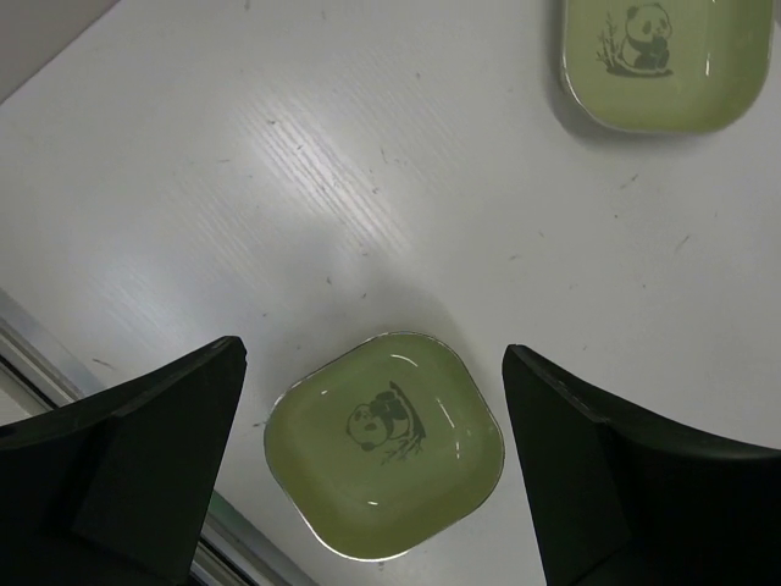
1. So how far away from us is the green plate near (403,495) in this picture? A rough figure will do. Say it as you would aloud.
Three hundred fifty-one millimetres
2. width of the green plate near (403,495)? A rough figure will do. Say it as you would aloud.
One hundred forty-five millimetres
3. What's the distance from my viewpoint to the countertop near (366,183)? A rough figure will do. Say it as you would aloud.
Three hundred twenty-two millimetres
